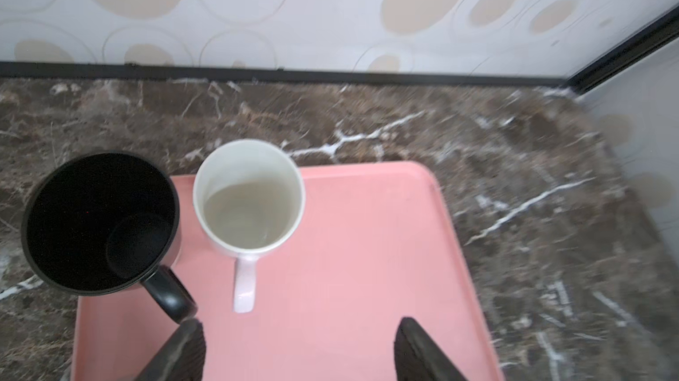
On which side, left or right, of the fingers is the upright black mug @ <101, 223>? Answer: For the upright black mug @ <101, 223>, it's left.
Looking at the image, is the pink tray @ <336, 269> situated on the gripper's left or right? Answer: Right, as far as I can tell.
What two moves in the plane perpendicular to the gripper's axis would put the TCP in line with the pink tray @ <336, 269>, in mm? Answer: It's 41 millimetres right and 144 millimetres down in the gripper's frame.
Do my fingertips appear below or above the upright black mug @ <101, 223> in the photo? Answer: In the photo, the fingertips are below the upright black mug @ <101, 223>.
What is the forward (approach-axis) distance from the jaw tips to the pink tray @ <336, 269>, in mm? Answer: Approx. 171 millimetres.
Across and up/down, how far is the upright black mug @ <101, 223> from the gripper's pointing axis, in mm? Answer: Go 167 millimetres left and 67 millimetres down.
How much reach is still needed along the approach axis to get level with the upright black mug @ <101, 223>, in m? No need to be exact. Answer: Approximately 0.14 metres.
